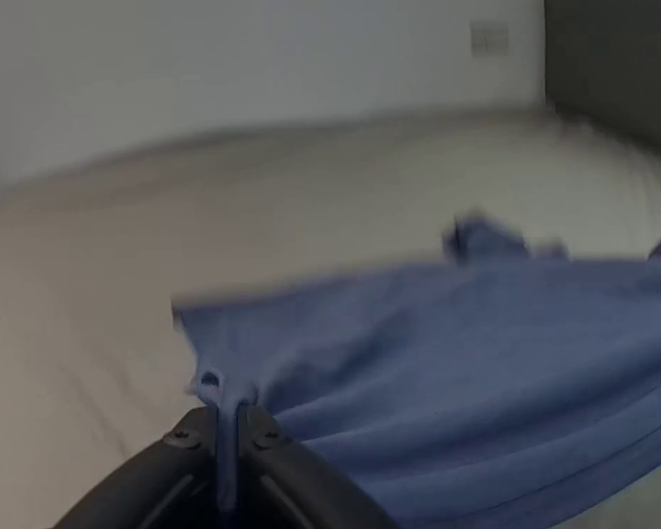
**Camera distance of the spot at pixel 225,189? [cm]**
79.4

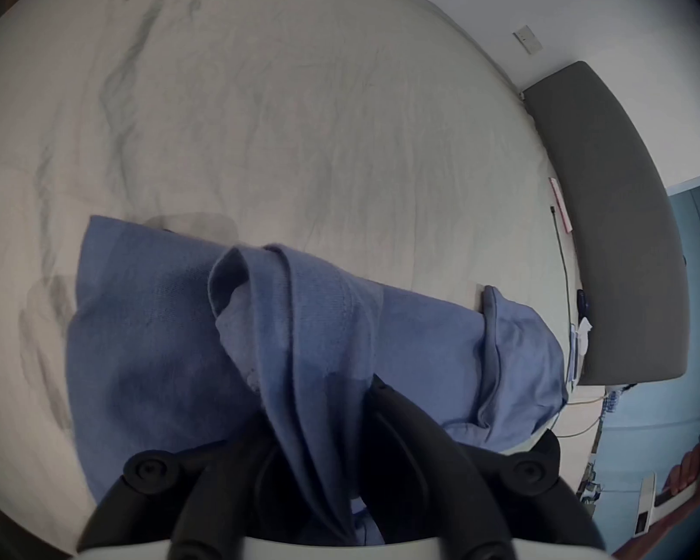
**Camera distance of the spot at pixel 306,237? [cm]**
13.0

